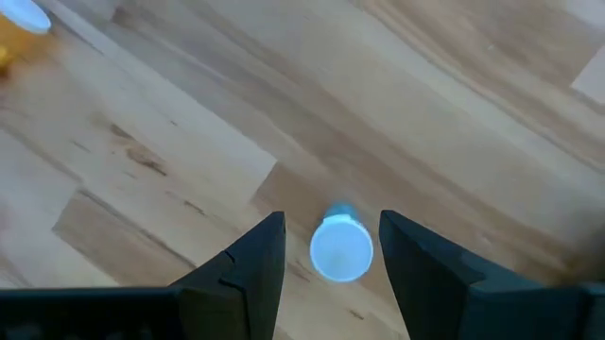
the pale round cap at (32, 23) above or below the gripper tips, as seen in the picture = Above.
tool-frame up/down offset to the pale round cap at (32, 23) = 7cm up.
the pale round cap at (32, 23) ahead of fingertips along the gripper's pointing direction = 11cm.
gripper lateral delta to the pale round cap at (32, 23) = 18cm left.
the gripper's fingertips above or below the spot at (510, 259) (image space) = Above.
